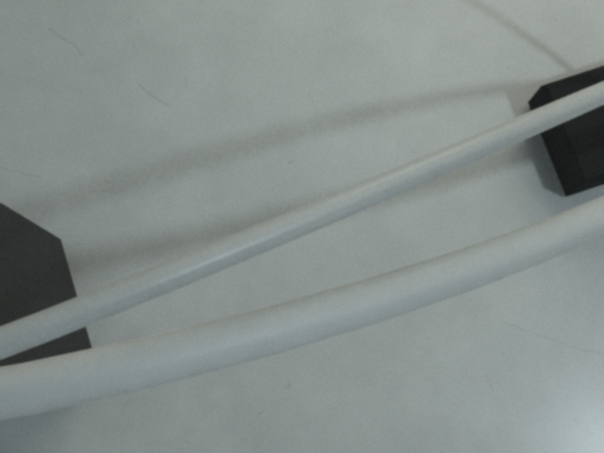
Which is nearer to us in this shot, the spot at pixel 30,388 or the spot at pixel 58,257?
the spot at pixel 30,388
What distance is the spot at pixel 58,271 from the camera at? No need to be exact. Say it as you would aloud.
thirty-seven centimetres
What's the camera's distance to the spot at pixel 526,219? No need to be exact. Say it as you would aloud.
forty centimetres
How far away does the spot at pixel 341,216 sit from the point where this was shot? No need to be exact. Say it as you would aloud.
fifteen centimetres
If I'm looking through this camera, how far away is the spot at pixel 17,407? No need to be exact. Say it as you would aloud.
fifteen centimetres
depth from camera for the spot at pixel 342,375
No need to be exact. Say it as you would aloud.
thirty-nine centimetres
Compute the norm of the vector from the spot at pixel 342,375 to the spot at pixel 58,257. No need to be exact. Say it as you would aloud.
fourteen centimetres
